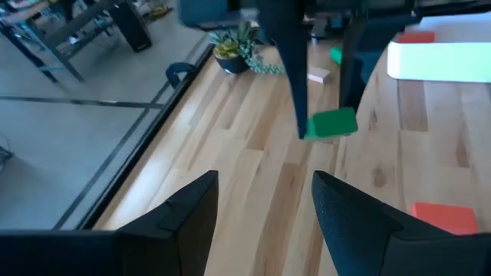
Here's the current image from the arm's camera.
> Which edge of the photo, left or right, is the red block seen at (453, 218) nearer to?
Right
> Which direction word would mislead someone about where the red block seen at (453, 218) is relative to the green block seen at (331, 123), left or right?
Left
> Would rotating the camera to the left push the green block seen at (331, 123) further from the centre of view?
Yes
